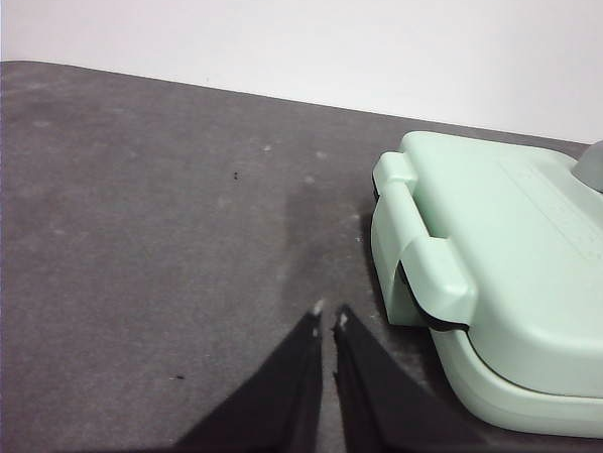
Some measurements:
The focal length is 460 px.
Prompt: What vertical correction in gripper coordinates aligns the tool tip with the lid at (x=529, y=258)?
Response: 4.0 centimeters down.

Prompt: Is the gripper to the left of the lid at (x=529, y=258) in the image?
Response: yep

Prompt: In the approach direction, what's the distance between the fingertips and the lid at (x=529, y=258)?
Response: Roughly 11.8 centimeters.

